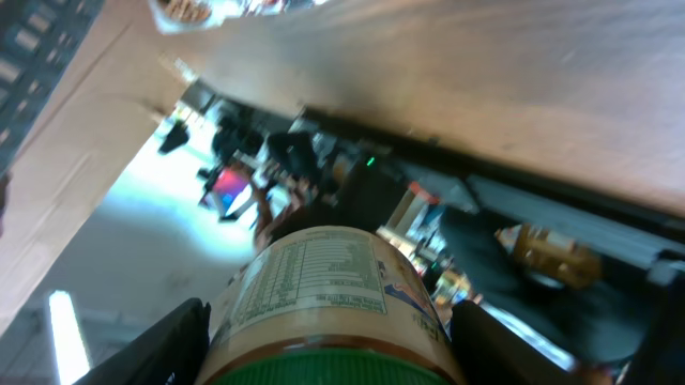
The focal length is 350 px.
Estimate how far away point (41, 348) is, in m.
3.913
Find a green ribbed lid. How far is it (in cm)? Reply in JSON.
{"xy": [326, 365], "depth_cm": 6.1}
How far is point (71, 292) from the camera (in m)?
4.519
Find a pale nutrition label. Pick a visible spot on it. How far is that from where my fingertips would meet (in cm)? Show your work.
Where the fingertips would meet: pixel (338, 318), depth ≈ 9.5 cm
Pale nutrition label: pixel (319, 271), depth ≈ 8.4 cm
Forward = object depth - fingertip depth = 8.4 - 9.5 = -1.1 cm
Right of the fingertips ≈ -0.5 cm
Down from the fingertips ≈ -1.5 cm
Total distance = sqrt(forward^2 + right^2 + down^2) = sqrt((-1.1)^2 + (-0.5)^2 + (-1.5)^2) = 1.9 cm
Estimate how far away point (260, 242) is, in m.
0.338
